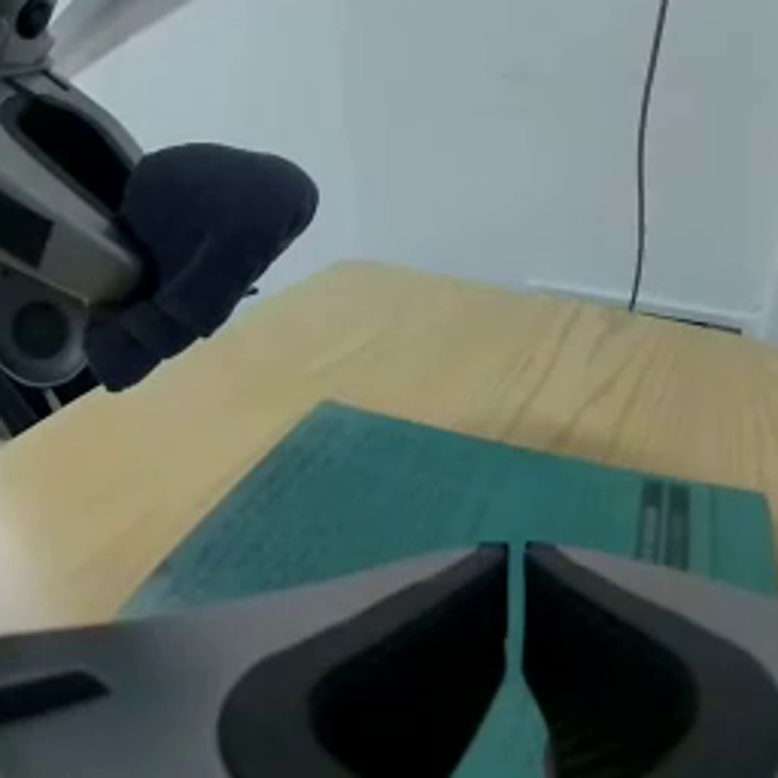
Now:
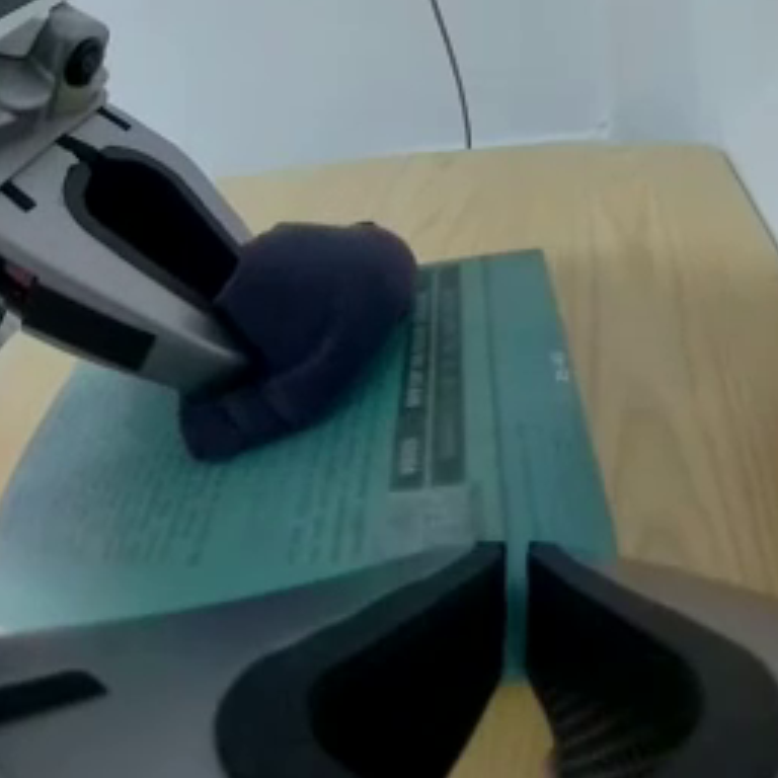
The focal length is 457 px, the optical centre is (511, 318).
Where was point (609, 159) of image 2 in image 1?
[773, 361]
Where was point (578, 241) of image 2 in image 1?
[745, 452]
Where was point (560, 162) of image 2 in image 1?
[727, 353]
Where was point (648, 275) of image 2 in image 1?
out of view
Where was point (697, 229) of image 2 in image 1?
out of view
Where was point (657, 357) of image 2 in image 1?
out of view
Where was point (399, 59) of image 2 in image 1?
[581, 199]
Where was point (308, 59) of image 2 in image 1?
[495, 175]
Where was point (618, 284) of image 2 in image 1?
out of view
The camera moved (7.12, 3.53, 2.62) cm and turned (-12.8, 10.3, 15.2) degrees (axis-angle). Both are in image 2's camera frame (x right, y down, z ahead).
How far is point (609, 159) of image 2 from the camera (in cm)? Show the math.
In image 1: (773, 361)
Lens distortion: too large to triangulate
Depth by eye ≈ 38.7 cm
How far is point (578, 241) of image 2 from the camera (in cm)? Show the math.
In image 1: (745, 452)
Lens distortion: too large to triangulate
Depth by eye ≈ 29.2 cm
